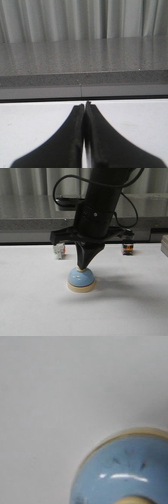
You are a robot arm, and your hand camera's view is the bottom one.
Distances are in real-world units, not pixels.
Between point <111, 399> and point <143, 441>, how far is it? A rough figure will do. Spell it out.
Three centimetres.
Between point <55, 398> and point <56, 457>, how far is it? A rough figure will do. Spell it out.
Three centimetres.
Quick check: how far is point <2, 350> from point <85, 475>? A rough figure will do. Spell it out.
Seven centimetres.
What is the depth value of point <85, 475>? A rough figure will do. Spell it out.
Fourteen centimetres.
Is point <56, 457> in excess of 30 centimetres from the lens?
No.
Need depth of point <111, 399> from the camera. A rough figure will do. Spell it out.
Seventeen centimetres.
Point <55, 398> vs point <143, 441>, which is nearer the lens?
Point <143, 441>.
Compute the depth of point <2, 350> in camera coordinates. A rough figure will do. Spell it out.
Eighteen centimetres.
